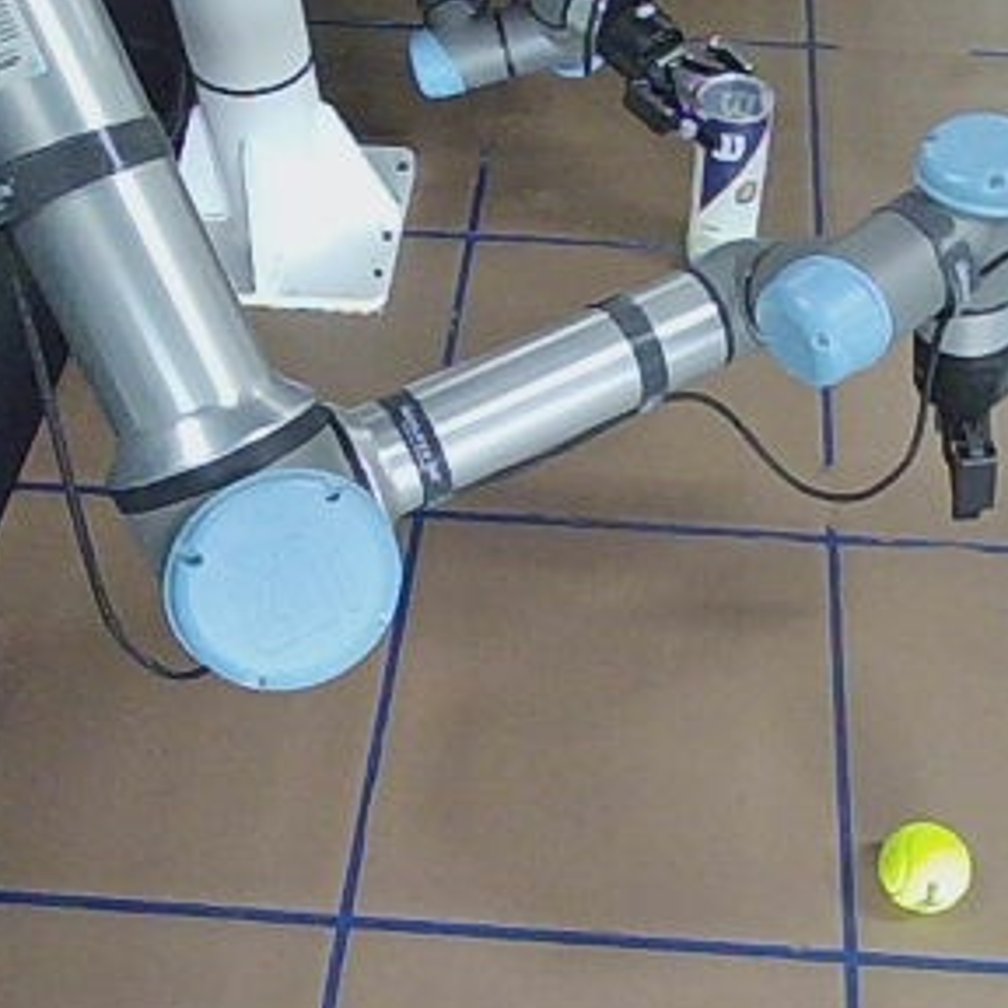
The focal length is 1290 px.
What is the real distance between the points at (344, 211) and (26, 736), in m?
0.661
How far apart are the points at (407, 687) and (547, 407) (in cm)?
39.6
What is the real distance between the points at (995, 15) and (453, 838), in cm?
134.2
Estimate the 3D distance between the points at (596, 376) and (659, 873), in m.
0.426
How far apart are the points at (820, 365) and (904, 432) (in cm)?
56.1
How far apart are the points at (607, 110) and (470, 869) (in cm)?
99.8
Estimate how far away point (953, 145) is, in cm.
78.6
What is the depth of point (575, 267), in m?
1.452
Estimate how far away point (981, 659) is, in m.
1.159
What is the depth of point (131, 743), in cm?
111.1
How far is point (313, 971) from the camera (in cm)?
100.0
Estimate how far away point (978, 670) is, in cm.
115.4
